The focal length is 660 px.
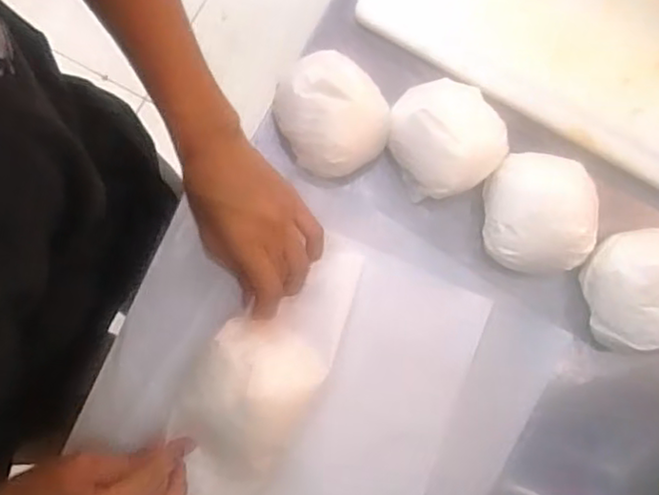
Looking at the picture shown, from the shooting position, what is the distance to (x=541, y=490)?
554 mm

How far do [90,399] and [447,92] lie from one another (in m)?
0.336

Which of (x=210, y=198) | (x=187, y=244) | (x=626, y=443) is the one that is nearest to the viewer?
(x=210, y=198)

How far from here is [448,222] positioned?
516 millimetres

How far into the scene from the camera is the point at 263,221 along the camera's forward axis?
0.429 metres

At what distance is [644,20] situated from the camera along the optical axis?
519mm

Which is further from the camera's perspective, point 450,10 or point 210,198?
point 450,10

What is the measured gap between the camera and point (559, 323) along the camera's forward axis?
51.7 centimetres

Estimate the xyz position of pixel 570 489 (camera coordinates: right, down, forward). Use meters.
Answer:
(0.186, 0.185, 0.548)

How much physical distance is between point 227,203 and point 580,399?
1.071 ft

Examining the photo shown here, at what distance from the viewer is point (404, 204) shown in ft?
1.686

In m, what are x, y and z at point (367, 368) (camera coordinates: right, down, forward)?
(0.026, 0.087, 0.498)

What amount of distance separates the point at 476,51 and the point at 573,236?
6.26 inches

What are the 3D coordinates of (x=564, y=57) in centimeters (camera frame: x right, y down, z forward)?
(18.2, -14.9, 51.5)

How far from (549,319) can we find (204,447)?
0.888 ft

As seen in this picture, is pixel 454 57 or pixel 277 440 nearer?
pixel 277 440

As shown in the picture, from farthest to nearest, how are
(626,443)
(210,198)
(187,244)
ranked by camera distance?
1. (626,443)
2. (187,244)
3. (210,198)

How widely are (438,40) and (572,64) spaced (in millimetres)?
105

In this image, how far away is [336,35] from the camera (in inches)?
21.21

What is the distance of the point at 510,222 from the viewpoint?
47.8 cm

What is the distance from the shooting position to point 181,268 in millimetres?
486

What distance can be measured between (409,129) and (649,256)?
0.186m
